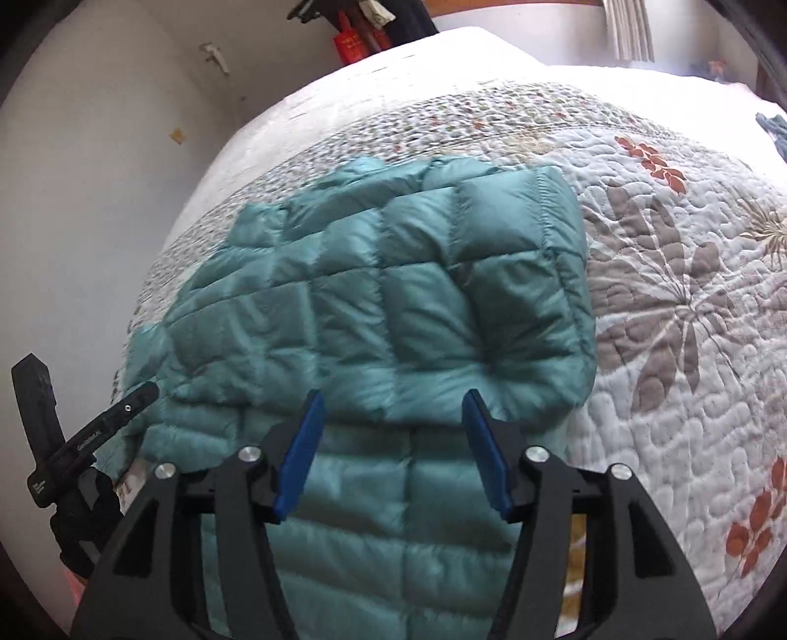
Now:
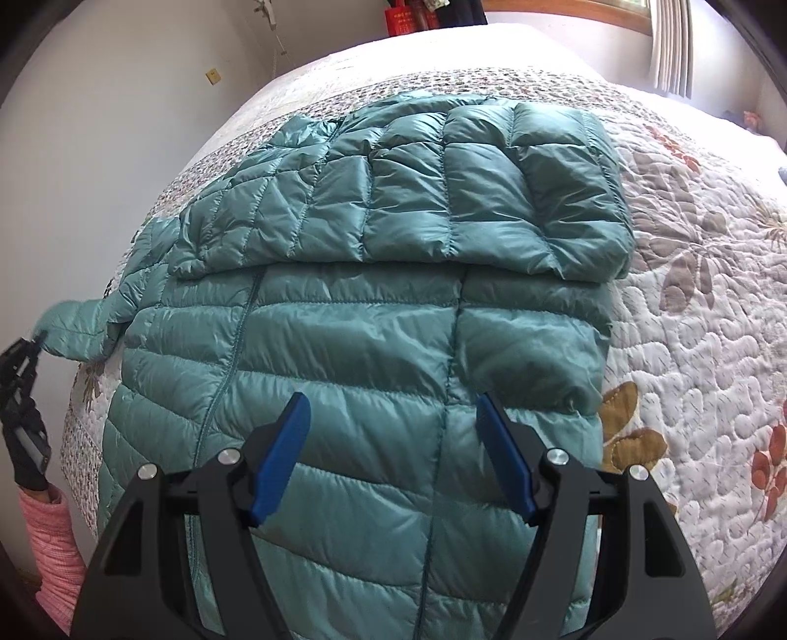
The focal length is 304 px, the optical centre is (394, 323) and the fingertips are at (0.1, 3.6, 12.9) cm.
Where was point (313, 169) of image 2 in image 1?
[261, 296]
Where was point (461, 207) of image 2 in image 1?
[404, 355]
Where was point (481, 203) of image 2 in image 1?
[422, 354]
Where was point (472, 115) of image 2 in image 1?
[407, 222]
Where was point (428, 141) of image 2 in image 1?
[363, 266]
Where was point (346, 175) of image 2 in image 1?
[291, 311]
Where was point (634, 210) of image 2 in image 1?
[609, 285]
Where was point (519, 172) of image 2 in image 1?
[463, 300]
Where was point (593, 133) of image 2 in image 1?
[551, 214]
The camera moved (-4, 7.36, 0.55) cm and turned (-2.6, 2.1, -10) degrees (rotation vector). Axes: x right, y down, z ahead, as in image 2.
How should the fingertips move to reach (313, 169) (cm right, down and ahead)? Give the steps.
In image 1: (261, 296)
Lens distortion: too large to triangulate
Estimated depth ≈ 20.8 cm
Right of the camera ≈ -6.4 cm
Down from the camera ≈ -11.9 cm
Offset = (right, down, depth) - fingertips = (-6.4, -11.9, 20.8) - (0.1, 3.6, 12.9) = (-6.5, -15.5, 7.9) cm
If I closed now, would that point be between the fingertips? no
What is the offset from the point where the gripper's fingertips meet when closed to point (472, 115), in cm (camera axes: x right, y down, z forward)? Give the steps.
In image 1: (407, 222)
Lens distortion: too large to triangulate
Estimated depth ≈ 16.6 cm
Right of the camera ≈ 5.3 cm
Down from the camera ≈ -14.0 cm
Offset = (right, down, depth) - fingertips = (5.3, -14.0, 16.6) - (0.1, 3.6, 12.9) = (5.2, -17.6, 3.7) cm
If I closed now, would that point be between the fingertips? no
